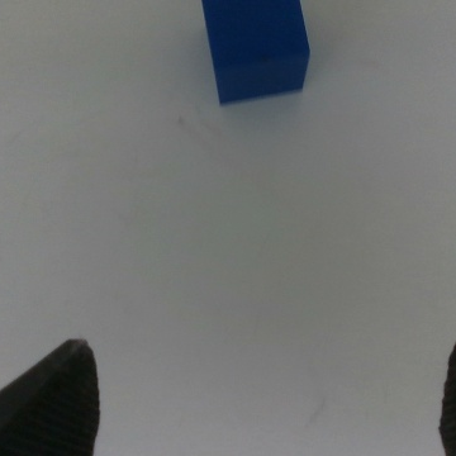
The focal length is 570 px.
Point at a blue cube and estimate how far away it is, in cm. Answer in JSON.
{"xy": [257, 32], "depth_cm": 30.4}
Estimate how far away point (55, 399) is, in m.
0.095
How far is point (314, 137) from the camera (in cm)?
34.8
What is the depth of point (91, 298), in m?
0.340
